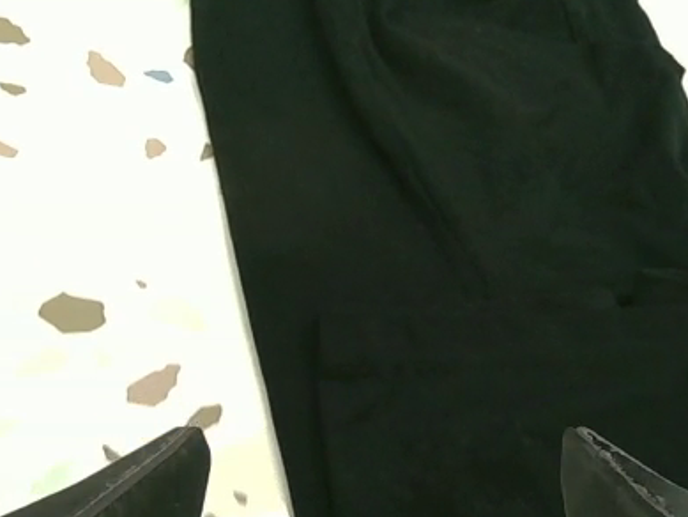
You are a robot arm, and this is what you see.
> Please estimate the fingertips' distance from the black cloth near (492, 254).
Approximately 165 mm
